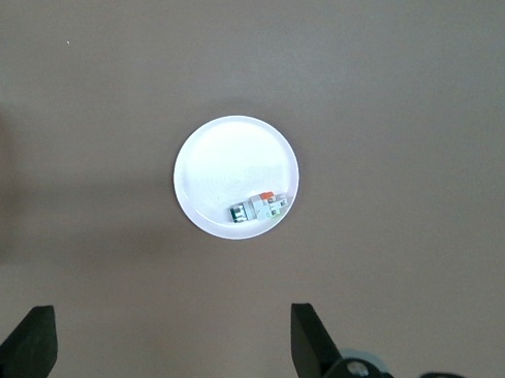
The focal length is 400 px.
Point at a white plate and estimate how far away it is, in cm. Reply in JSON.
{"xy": [237, 157], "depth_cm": 60.3}
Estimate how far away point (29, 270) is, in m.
0.633
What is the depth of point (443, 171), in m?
0.599
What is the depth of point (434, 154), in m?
0.597
